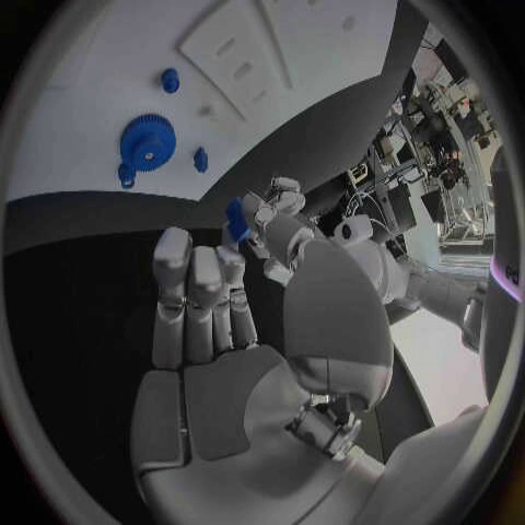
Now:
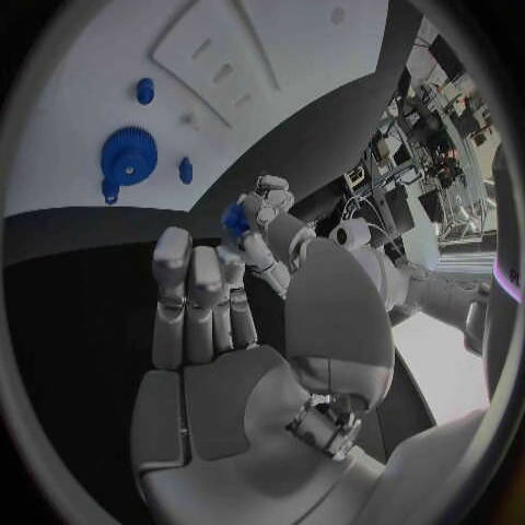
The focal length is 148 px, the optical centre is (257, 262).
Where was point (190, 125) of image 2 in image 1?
[209, 116]
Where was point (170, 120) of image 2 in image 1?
[190, 111]
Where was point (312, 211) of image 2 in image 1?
[315, 206]
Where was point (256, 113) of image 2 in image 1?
[270, 109]
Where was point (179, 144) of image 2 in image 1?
[197, 134]
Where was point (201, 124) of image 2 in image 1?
[219, 116]
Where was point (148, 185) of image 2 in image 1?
[163, 172]
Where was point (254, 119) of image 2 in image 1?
[267, 115]
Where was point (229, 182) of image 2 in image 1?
[239, 173]
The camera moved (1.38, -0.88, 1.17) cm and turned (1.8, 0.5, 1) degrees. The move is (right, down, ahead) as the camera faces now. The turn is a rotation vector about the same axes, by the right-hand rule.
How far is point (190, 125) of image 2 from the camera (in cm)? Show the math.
In image 1: (209, 116)
Lens distortion: too large to triangulate
Estimated depth ~ 12.3 cm
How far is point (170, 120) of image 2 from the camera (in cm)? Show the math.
In image 1: (190, 111)
Lens distortion: too large to triangulate
Estimated depth ~ 10.6 cm
